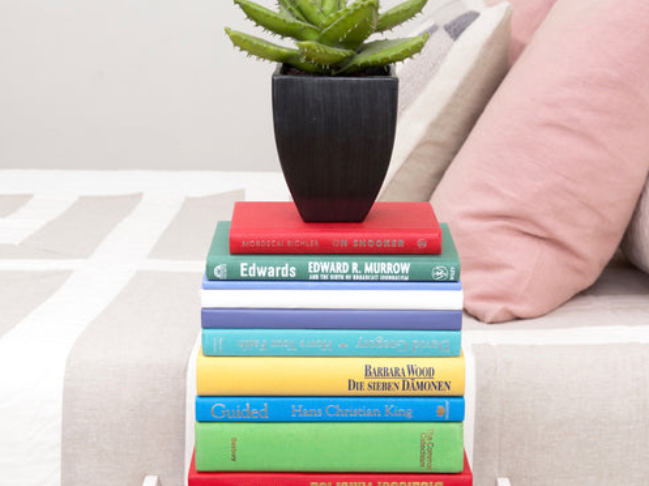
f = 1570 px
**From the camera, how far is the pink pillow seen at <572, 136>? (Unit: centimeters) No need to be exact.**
156 cm.

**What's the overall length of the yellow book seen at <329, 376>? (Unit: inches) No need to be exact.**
9 in.

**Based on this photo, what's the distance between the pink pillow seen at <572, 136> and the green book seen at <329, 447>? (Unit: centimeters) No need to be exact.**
45 cm.

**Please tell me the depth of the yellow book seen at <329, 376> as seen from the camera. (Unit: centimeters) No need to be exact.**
130 cm.

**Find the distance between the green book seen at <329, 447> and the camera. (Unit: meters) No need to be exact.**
1.31 m.

